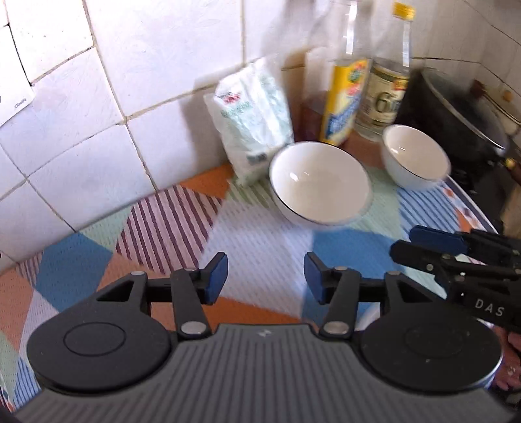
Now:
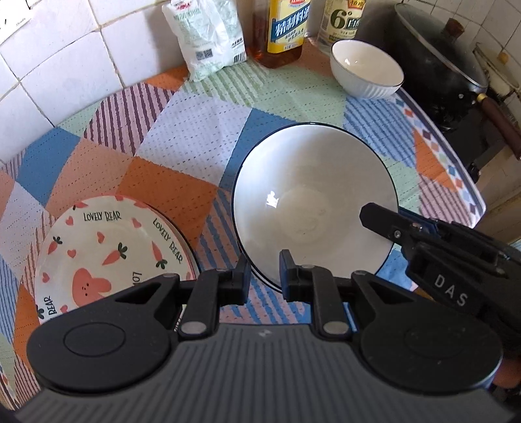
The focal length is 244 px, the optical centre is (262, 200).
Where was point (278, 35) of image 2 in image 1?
[334, 131]
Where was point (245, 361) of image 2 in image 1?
on the gripper
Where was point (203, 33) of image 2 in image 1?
[257, 134]
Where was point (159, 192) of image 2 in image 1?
hidden
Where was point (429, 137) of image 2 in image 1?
[469, 214]
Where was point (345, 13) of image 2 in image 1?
[391, 96]
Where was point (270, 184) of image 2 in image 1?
hidden
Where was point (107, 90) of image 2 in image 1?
[136, 194]
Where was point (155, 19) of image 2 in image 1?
[193, 111]
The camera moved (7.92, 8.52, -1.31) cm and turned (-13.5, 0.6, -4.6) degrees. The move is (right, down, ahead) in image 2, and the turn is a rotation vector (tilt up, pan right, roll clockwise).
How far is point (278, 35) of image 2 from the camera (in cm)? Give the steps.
Match in image 1: (334, 131)
Lens distortion: too large to triangulate
Depth by eye ≈ 29.2 cm
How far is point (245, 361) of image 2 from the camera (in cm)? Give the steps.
Match in image 1: it moves with the camera, so can't triangulate
Depth by eye ≈ 4.8 cm
